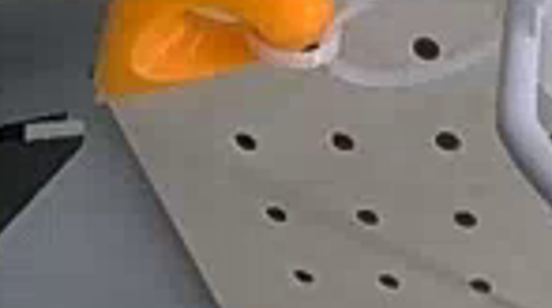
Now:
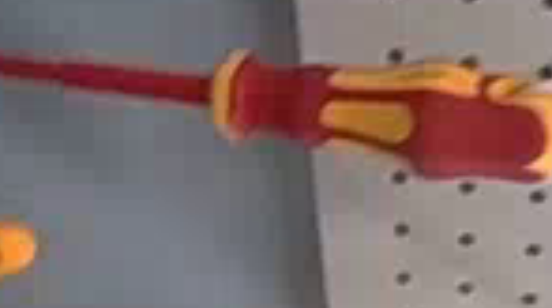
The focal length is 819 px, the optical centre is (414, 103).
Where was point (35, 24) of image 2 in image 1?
out of view
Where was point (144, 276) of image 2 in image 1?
out of view
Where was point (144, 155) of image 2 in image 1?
out of view
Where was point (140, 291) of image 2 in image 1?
out of view
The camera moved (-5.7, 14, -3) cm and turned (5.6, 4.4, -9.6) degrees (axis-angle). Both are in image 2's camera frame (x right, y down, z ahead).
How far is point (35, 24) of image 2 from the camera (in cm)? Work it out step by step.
In image 1: out of view, so can't triangulate
Depth by eye: about 38.8 cm
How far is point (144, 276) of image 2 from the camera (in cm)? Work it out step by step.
In image 1: out of view, so can't triangulate
Depth by eye: about 47.0 cm
